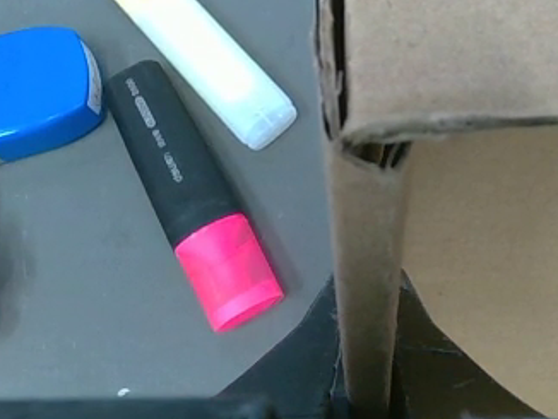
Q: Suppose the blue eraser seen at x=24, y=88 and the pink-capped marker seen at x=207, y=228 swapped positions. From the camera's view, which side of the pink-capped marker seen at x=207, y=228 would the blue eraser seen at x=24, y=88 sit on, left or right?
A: right
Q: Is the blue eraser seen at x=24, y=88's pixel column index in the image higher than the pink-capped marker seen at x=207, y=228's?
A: no
